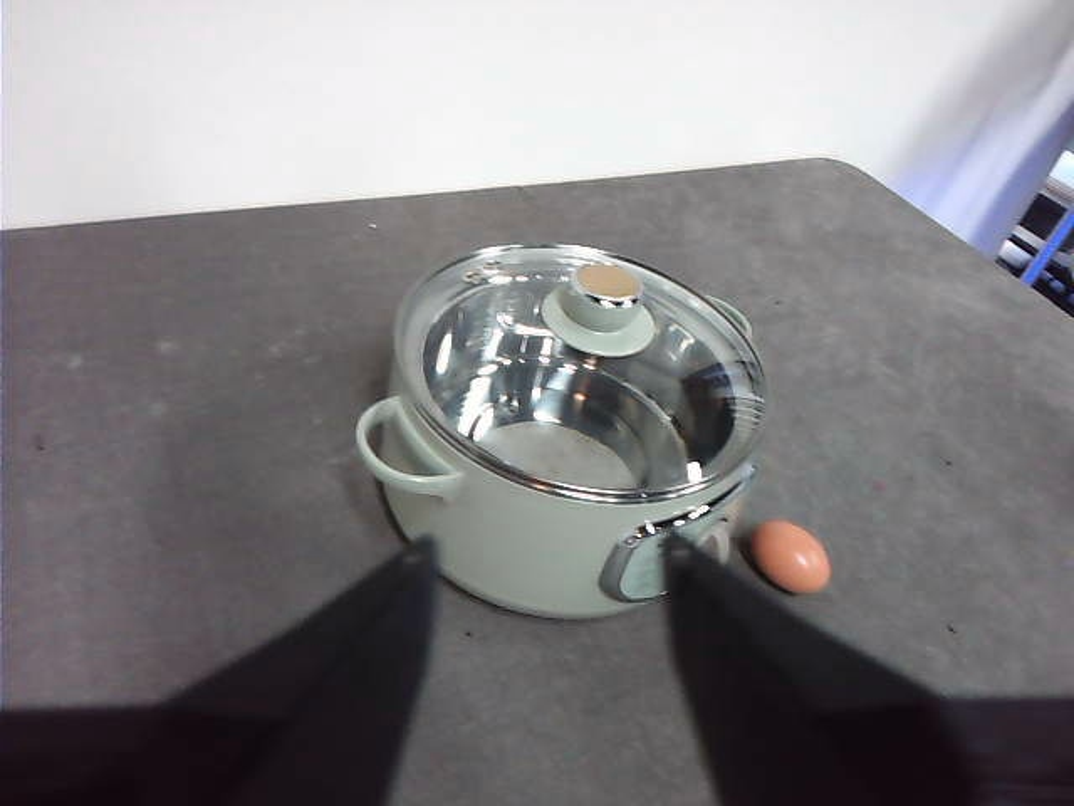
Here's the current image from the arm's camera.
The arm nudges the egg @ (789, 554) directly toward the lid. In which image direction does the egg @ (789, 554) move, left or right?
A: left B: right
A: left
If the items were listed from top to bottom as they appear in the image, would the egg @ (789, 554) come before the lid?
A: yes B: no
B: no
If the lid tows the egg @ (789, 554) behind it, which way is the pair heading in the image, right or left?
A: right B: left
B: left
